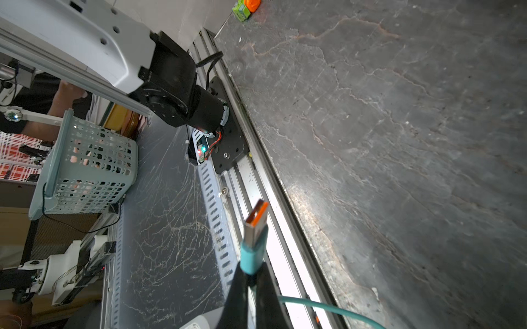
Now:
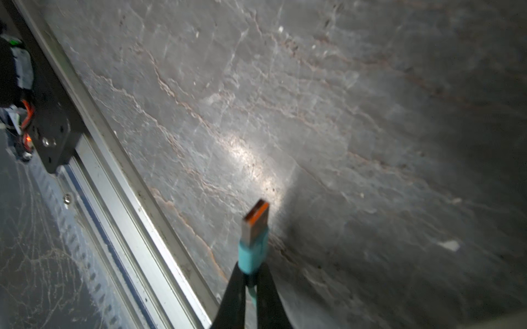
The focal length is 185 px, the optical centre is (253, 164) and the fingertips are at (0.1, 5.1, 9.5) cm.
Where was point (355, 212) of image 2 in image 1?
[456, 233]
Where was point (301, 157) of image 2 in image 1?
[415, 192]
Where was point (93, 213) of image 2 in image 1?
[238, 203]
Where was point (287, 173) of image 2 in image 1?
[403, 201]
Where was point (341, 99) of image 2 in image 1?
[448, 164]
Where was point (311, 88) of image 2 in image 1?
[426, 155]
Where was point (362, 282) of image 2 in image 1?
[461, 284]
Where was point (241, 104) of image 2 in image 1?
[373, 156]
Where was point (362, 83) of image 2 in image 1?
[464, 158]
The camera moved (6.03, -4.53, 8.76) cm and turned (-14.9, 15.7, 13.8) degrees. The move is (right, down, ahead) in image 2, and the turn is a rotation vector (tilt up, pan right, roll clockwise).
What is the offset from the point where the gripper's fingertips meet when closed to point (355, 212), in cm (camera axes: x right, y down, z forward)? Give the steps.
Match in image 1: (456, 233)
Lens distortion: small
Corrected for the turn = (456, 233) rotated by (14.9, -15.7, -13.8) degrees = (368, 141)
Parallax in y = 141 − 212 = -71 px
Pixels from centre = 141 − 164 = -23 px
Depth = (focal length × move down − pixels from centre × move ahead) / parallax = (185 × (-4.53) − (-23) × 8.76) / (-71) = (-838.05 − (-201.48)) / (-71) = -636.57 / (-71) = 9.0 cm
Right of the camera = (x − centre x) × depth / focal length = (355 − 253) × 9.0 / 185 = 5.0 cm
Down from the camera = (y − centre y) × depth / focal length = (212 − 164) × 9.0 / 185 = 2.3 cm
Offset = (right, down, depth) − fingertips = (5.0, 2.3, 9.0) − (0.1, 5.1, 9.5) = (4.9, -2.8, -0.5) cm
Would the fingertips close on that exact spot? no
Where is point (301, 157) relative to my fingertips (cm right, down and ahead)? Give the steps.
Match in image 1: (415, 192)
Lens distortion: small
Corrected for the turn = (415, 192) rotated by (14.9, -15.7, -13.8) degrees = (340, 115)
Parallax in y = 115 − 157 = -42 px
Pixels from centre = 115 − 164 = -49 px
Depth = (focal length × move down − pixels from centre × move ahead) / parallax = (185 × (-4.53) − (-49) × 8.76) / (-42) = (-838.05 − (-429.24)) / (-42) = -408.81 / (-42) = 9.7 cm
Right of the camera = (x − centre x) × depth / focal length = (301 − 253) × 9.7 / 185 = 2.5 cm
Down from the camera = (y − centre y) × depth / focal length = (157 − 164) × 9.7 / 185 = -0.4 cm
Offset = (right, down, depth) − fingertips = (2.5, -0.4, 9.7) − (0.1, 5.1, 9.5) = (2.4, -5.5, 0.2) cm
Would the fingertips close on that exact spot? no
